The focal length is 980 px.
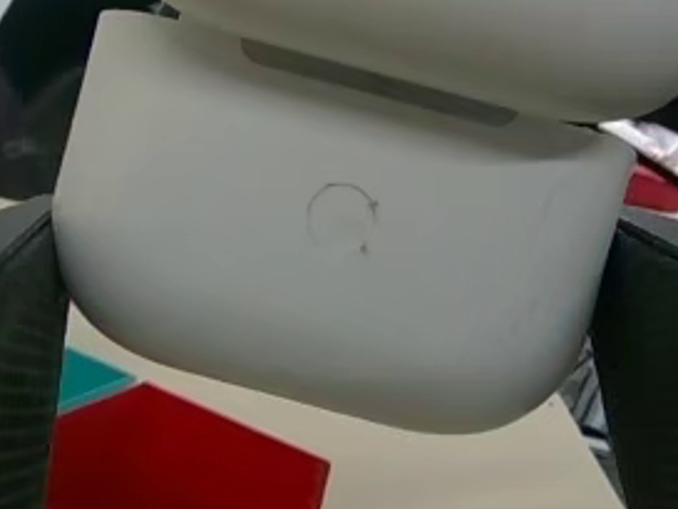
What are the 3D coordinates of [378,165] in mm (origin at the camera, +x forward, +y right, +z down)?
(86, 3, -8)

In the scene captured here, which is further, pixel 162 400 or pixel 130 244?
pixel 162 400

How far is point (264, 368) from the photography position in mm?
91

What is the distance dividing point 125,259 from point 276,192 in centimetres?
1.5

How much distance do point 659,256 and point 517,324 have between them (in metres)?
0.013

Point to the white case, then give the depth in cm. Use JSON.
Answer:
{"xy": [386, 180], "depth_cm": 8.7}

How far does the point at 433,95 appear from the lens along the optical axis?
0.286 feet

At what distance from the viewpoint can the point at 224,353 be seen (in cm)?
9.0

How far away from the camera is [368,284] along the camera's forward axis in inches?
3.46

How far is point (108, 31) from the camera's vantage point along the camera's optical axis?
0.294 feet

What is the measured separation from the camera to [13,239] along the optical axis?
84 mm

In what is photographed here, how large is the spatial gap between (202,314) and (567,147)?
0.035 metres

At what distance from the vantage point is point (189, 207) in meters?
0.087

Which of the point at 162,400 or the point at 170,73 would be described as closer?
the point at 170,73

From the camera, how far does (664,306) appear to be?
86mm

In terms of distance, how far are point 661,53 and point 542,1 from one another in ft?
0.034

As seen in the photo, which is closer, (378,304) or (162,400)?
(378,304)

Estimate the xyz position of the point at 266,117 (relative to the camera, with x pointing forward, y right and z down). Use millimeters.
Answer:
(86, -6, -12)
